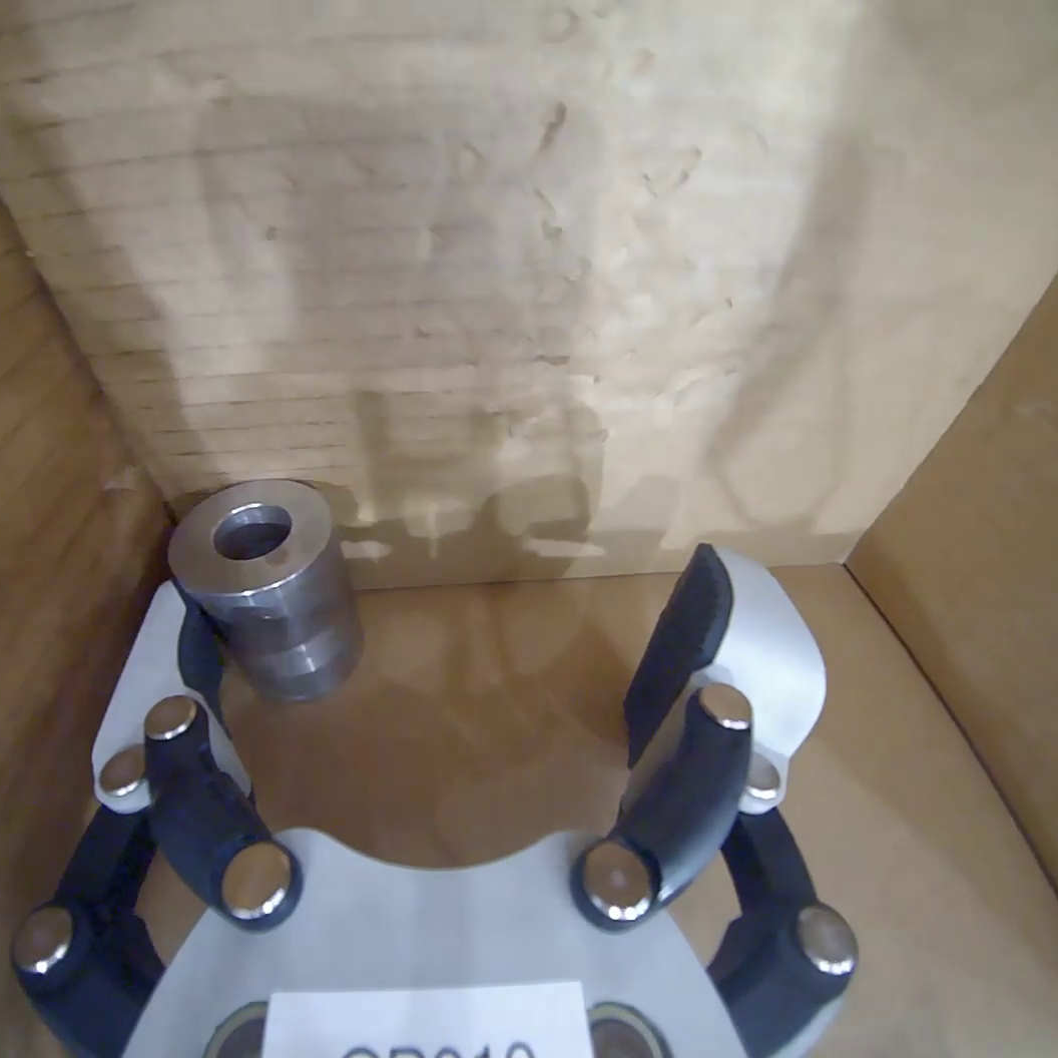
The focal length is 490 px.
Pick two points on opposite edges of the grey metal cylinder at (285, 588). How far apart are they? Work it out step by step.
Physical size ≈ 6.5 cm
Edges: (217, 493), (348, 675)
Size in pixels = √((348 - 217)² + (675 - 493)²) = 224 px
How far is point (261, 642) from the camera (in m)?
0.124
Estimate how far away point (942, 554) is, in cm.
14.3
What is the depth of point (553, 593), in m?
0.174
